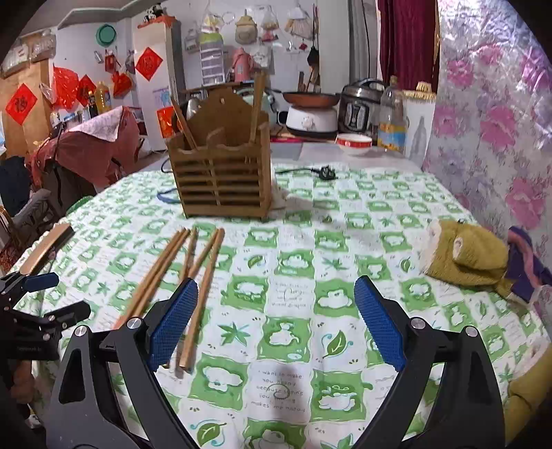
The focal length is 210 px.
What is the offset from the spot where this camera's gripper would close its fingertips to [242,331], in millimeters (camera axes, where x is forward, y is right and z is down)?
(40, -32, 61)

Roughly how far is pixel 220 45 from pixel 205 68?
11.67 inches

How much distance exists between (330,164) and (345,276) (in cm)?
35.3

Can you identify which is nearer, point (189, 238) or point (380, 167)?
point (189, 238)

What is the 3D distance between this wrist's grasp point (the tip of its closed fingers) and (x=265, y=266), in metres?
0.111

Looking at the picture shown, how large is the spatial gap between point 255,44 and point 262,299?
8.351ft

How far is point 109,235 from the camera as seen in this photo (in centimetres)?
29.4

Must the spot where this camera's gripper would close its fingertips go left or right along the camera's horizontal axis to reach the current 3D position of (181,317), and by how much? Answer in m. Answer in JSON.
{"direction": "left", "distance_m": 0.046}

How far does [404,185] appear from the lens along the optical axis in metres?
0.417

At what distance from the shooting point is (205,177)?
0.972 ft

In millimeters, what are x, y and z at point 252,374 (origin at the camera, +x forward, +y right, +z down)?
(134, -19, 119)

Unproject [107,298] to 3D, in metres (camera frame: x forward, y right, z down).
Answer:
(0.184, -0.206, 0.094)

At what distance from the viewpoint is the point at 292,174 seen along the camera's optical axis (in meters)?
0.474

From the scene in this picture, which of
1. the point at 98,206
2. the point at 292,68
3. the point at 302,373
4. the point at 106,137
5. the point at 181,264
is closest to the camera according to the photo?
the point at 302,373

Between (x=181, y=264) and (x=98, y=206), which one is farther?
(x=98, y=206)

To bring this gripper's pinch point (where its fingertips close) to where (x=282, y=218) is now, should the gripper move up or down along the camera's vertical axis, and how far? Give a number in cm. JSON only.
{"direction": "up", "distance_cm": 4.0}

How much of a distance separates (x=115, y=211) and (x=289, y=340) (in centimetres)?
43.3

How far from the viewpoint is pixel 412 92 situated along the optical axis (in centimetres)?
61.4

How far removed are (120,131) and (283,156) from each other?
1.701 m

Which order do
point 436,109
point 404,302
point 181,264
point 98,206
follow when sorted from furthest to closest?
1. point 436,109
2. point 98,206
3. point 181,264
4. point 404,302

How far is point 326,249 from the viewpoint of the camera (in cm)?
25.6

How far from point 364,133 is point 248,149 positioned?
69.3 centimetres

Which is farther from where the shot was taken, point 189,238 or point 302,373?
point 189,238

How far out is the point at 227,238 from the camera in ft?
0.945

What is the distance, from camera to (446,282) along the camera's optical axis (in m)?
0.187

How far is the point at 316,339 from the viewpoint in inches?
6.24

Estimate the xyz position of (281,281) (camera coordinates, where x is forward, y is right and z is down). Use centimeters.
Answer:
(21.8, 0.5, 6.3)
